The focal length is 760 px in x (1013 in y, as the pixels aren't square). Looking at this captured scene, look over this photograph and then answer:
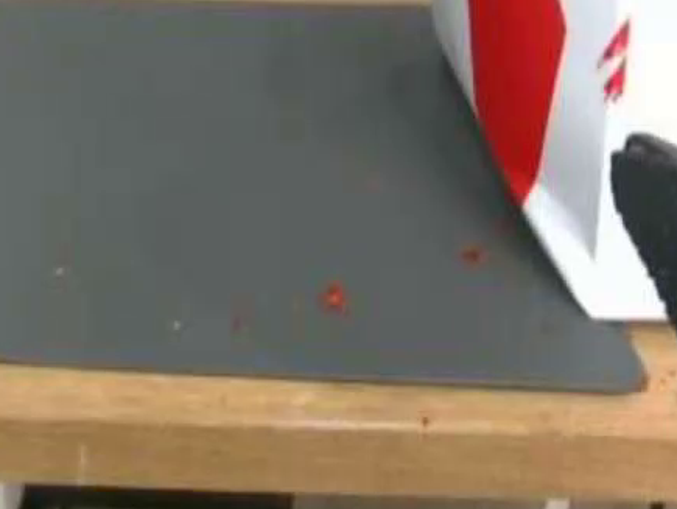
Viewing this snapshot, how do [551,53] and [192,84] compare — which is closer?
[551,53]

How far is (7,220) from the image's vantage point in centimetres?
30.6

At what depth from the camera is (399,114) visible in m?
0.426

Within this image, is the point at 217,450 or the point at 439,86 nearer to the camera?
the point at 217,450

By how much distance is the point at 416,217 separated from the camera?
0.330 metres

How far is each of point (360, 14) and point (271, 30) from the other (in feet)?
0.282

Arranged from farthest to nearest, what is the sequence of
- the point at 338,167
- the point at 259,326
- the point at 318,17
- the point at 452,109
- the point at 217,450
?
the point at 318,17 > the point at 452,109 > the point at 338,167 > the point at 259,326 > the point at 217,450

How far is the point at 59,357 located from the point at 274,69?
268mm

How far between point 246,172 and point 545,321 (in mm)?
150

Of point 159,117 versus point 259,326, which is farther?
point 159,117

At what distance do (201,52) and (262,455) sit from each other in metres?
0.318

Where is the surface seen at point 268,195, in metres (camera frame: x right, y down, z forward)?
(-0.032, -0.021, 0.340)

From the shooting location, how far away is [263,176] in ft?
1.173

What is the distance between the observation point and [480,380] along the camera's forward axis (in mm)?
245

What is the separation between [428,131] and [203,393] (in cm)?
21.3

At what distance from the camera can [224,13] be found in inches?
22.38

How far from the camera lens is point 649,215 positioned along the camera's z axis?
11.9 cm

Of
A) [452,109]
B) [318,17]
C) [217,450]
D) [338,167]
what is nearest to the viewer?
[217,450]

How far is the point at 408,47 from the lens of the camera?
53.2 cm

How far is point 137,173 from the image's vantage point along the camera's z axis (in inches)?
13.76

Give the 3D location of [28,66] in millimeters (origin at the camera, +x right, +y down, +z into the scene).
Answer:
(-199, -90, 456)

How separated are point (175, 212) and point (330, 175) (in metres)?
0.077

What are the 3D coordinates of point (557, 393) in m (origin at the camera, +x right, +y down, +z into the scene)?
(0.066, 0.031, 0.246)
